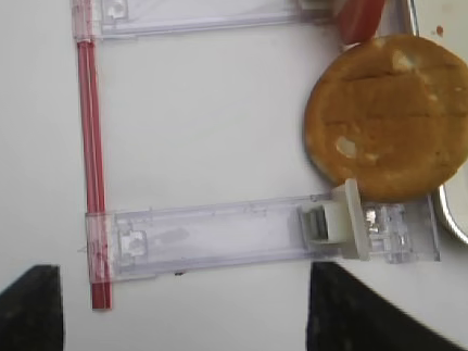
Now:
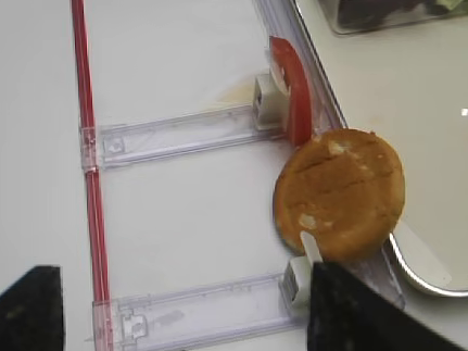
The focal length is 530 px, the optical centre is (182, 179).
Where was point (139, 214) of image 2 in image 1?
[144, 107]
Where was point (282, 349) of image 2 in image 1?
[294, 279]
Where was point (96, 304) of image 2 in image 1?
[89, 216]
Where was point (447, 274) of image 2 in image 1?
out of view
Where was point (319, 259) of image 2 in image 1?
[360, 214]
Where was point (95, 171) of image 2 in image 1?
[89, 41]
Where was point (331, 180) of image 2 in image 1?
[387, 104]
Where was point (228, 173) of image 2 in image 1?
[256, 63]
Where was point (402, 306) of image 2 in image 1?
[430, 253]
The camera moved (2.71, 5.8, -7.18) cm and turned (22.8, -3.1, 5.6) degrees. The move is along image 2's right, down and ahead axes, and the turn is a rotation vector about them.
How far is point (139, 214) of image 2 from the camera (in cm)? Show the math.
In image 1: (144, 107)
Lens distortion: small
With the camera's turn undone = (144, 107) rotated by (-22.8, 3.1, -5.6) degrees = (176, 324)
Shift in y = 324 − 214 = 110 px
Pixels from centre = 324 − 179 = 145 px
Depth = (focal length × move down − pixels from centre × move ahead) / shift = (530 × 5.8 − 145 × (-7.18)) / 110 = (3074 − (-1041.1)) / 110 = 4115.1 / 110 = 37.4 cm
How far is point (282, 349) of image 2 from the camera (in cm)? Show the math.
In image 1: (294, 279)
Lens distortion: small
With the camera's turn undone = (294, 279) rotated by (-22.8, 3.1, -5.6) degrees = (370, 516)
Shift in y = 516 − 349 = 167 px
Pixels from centre = 516 − 179 = 337 px
Depth = (focal length × move down − pixels from centre × move ahead) / shift = (530 × 5.8 − 337 × (-7.18)) / 167 = (3074 − (-2419.66)) / 167 = 5493.66 / 167 = 32.9 cm
